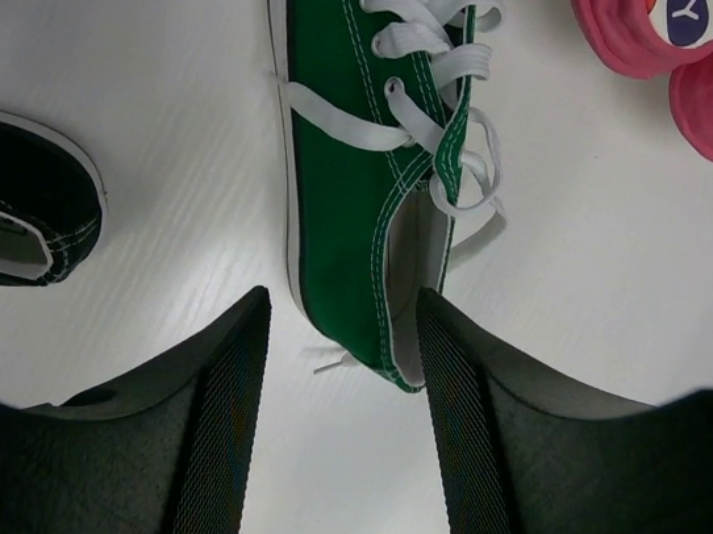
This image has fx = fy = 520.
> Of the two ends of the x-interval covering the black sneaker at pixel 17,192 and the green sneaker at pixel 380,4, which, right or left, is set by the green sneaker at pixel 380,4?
right
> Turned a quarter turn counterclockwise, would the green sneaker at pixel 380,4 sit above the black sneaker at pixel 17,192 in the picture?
yes
